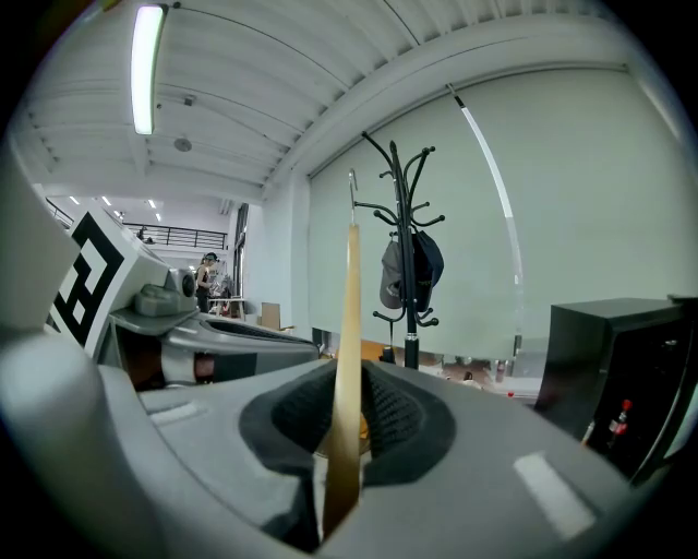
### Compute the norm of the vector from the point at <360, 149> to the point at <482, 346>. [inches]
70.3 in

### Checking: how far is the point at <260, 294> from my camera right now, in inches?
94.4 in

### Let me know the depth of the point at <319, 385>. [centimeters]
7.9 cm

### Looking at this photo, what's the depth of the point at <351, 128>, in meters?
1.235 m

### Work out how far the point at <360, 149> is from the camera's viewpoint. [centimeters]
131.1 cm

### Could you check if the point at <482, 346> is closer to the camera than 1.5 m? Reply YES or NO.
YES

